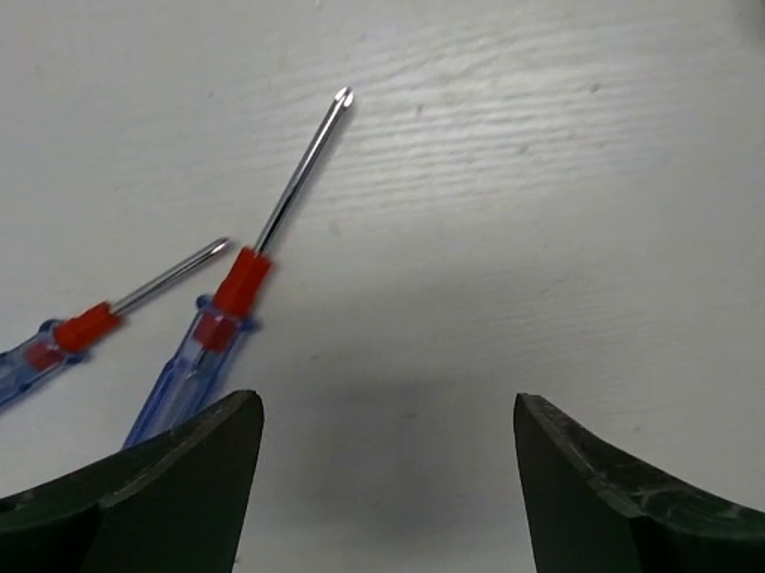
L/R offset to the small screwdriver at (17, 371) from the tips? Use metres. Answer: 0.147 metres left.
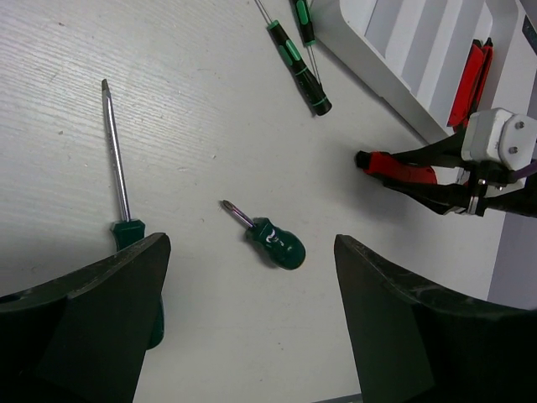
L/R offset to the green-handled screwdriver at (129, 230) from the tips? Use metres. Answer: 0.088 metres left.
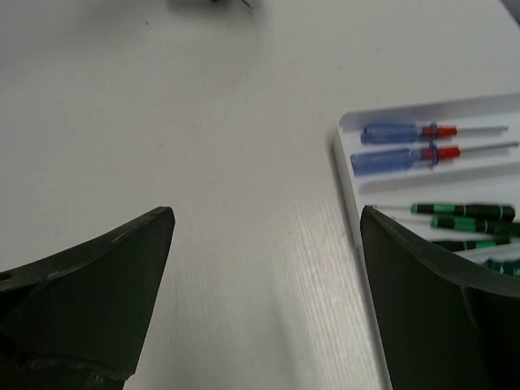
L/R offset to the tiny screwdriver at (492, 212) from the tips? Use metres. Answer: 0.216 metres right.
